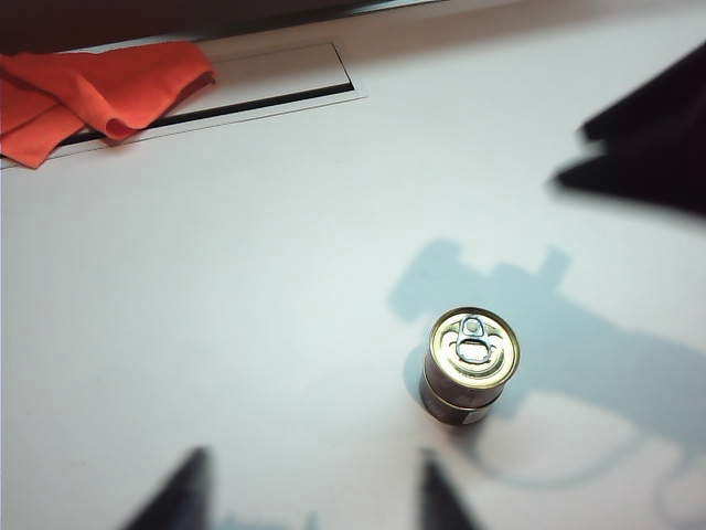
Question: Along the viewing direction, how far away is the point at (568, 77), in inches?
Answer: approx. 22.4 in

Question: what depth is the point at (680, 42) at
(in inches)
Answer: approx. 24.0 in

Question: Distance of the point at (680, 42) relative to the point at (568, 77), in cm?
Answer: approx. 16.9 cm

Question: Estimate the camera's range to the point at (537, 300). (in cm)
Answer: approx. 40.7 cm

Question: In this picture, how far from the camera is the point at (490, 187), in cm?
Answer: approx. 47.6 cm

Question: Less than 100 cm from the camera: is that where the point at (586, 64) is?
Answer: yes

